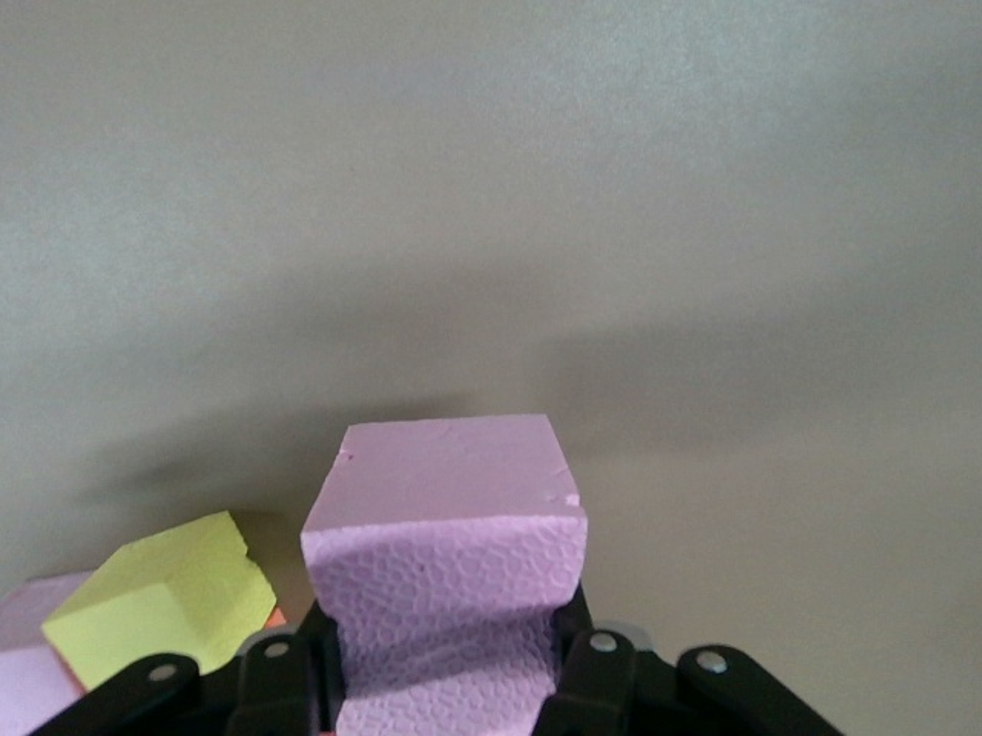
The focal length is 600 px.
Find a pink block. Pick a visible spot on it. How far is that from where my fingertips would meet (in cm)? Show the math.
Where the fingertips would meet: pixel (455, 586), depth ≈ 16.4 cm
Pink block: pixel (445, 535), depth ≈ 12.2 cm
Ahead = object depth − fingertip depth = 12.2 − 16.4 = -4.2 cm
Right of the fingertips ≈ 0.1 cm
Down from the fingertips ≈ -2.6 cm
Distance = √(ahead² + right² + down²) = √((-4.2)² + 0.1² + (-2.6)²) = 4.9 cm
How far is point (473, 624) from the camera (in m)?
0.13
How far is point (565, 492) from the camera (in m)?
0.14
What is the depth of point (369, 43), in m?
0.24
